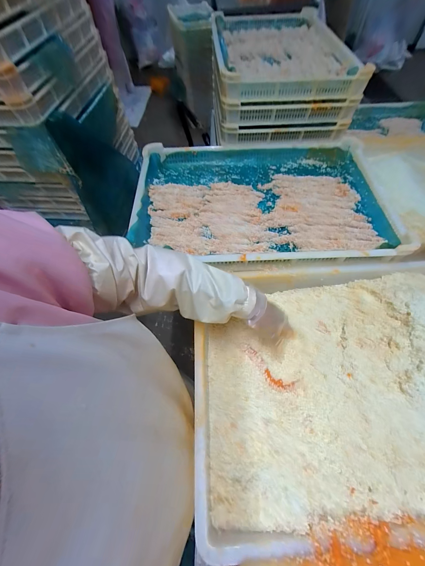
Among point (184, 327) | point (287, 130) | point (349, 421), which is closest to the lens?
point (349, 421)

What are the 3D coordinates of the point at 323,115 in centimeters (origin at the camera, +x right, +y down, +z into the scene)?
(34.5, -51.6, 68.7)

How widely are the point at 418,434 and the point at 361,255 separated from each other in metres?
0.316

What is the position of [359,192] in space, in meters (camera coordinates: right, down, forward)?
(0.397, -0.243, 0.590)

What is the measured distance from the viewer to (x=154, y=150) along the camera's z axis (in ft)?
2.119

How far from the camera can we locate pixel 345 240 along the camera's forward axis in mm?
502

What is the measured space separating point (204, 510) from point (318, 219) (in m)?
0.577

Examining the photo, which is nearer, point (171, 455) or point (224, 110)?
point (171, 455)

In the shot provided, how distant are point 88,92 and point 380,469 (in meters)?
1.394

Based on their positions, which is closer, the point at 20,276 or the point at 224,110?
the point at 20,276

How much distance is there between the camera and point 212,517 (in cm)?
32.3

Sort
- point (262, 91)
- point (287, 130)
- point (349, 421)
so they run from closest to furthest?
point (349, 421) < point (262, 91) < point (287, 130)

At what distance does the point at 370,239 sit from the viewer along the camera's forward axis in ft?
1.637

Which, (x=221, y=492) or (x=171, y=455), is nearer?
(x=171, y=455)

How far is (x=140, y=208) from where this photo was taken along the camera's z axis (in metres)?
0.542

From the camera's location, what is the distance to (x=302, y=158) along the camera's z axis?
671mm

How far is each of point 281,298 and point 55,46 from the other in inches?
37.68

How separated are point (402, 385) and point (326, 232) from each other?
0.333 metres

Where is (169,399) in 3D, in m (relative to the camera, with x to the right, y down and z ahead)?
(-0.059, 0.163, 0.322)

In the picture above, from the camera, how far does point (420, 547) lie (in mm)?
262

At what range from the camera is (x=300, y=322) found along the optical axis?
19.83 inches

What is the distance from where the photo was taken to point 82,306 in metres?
0.250

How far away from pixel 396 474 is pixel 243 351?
288mm
